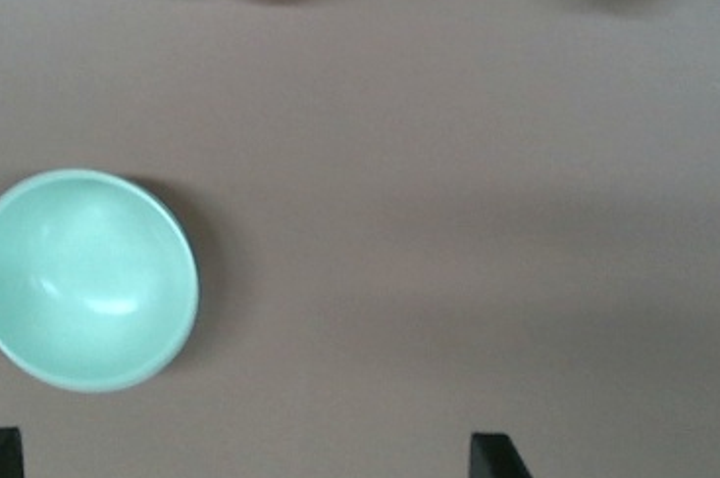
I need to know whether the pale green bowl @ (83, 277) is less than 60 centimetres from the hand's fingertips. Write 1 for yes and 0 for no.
1
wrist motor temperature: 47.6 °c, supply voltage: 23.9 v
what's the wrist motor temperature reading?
47.6 °c
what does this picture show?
a shiny mint green bowl sits on a plain grayish-brown surface, with dark gripper tips poking in at the bottom edge.
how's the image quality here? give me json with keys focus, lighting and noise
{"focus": "a bit soft", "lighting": "dim and soft, with some shadows", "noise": "slightly grainy"}
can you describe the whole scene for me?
the camera looks down at a mostly empty, grayish-brown surface with a mint green bowl at the left, partly cut off by the frame. two dark gripper tips show along the bottom edge. soft shadows fall across the surface, including one beside the bowl.
